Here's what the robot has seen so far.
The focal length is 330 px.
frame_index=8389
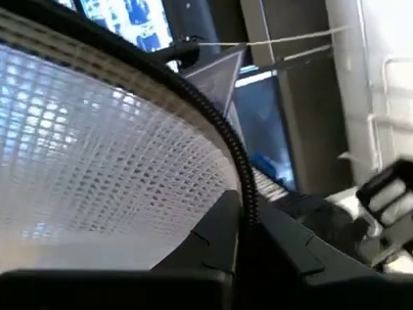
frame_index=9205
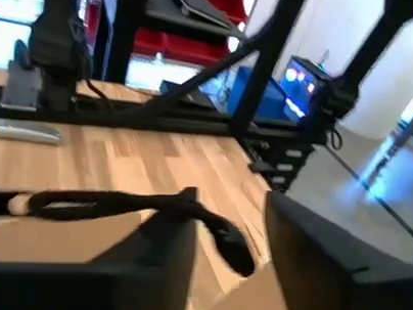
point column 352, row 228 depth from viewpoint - 2.0 m
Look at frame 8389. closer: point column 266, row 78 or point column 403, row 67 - point column 403, row 67
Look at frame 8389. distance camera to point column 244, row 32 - 2.9 m
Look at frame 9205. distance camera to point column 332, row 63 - 3.0 m
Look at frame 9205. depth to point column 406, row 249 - 2.0 m
